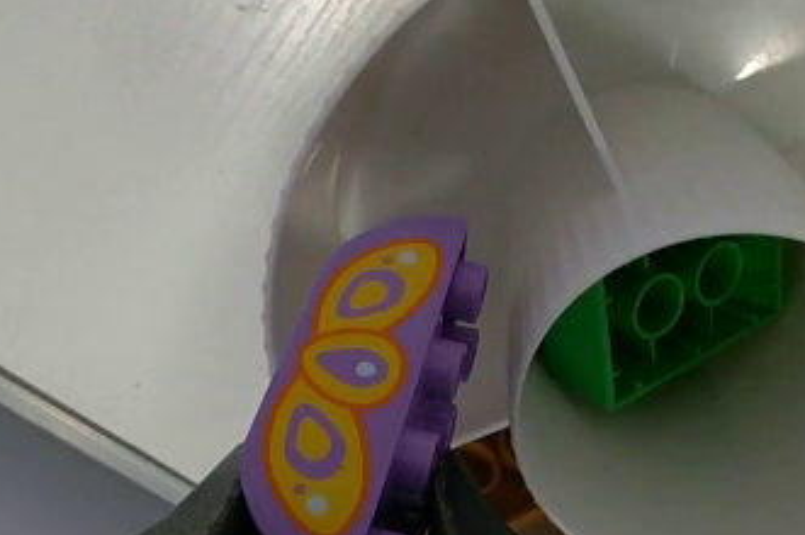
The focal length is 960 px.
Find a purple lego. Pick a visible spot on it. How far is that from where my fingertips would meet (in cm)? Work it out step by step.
Where the fingertips would meet: at (347, 465), depth ≈ 14.9 cm
Purple lego: at (348, 443), depth ≈ 12.4 cm
Forward = object depth − fingertip depth = 12.4 − 14.9 = -2.5 cm
Right of the fingertips ≈ 0.1 cm
Down from the fingertips ≈ -0.6 cm
Total distance = √(forward² + right² + down²) = √((-2.5)² + 0.1² + (-0.6)²) = 2.6 cm
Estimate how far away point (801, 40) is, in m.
0.21
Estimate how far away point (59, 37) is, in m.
0.24
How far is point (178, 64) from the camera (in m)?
0.24
